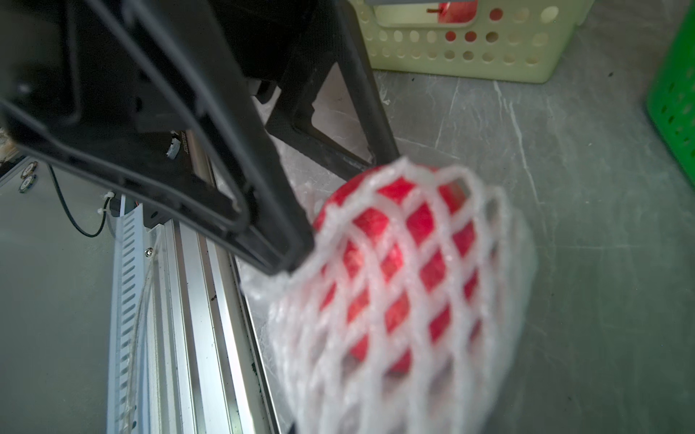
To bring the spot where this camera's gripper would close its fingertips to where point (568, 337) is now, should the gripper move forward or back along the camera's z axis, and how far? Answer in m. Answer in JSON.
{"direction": "forward", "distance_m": 0.036}

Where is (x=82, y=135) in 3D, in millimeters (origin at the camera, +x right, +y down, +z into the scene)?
(-67, -19, 64)

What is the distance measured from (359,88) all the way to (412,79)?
16.8cm

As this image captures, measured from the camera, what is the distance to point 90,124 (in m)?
0.065

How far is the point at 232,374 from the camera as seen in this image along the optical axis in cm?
19.2

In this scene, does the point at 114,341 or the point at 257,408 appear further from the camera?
the point at 114,341

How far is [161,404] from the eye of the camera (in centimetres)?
20.0

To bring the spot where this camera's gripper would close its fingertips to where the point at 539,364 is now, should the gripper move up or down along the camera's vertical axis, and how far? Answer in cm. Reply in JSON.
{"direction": "down", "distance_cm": 2.6}

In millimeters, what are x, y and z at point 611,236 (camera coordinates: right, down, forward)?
(157, 13, 141)

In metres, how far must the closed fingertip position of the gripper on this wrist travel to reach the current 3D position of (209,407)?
0.164

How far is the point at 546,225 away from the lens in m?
0.154

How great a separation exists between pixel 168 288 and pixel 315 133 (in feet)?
0.758

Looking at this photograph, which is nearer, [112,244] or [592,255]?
[592,255]

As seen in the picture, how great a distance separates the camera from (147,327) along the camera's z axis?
0.235 meters

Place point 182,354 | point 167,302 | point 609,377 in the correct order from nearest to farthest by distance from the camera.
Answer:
point 609,377
point 182,354
point 167,302

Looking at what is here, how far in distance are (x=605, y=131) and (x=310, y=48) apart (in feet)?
0.655

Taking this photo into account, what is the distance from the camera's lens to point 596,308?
131 millimetres

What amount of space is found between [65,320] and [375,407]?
402mm

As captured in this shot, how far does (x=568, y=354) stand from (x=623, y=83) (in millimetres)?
177

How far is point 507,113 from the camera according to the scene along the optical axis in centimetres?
19.1

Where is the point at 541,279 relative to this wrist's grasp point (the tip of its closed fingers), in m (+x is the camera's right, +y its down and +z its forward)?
(0.119, -0.013, 0.049)

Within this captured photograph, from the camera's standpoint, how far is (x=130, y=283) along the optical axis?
0.266 meters

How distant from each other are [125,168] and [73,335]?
0.344 m

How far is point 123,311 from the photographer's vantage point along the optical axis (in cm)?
25.3

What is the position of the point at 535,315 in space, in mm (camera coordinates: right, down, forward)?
(111, 55, 139)

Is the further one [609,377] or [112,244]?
[112,244]

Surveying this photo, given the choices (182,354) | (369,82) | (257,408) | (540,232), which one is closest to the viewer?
(369,82)
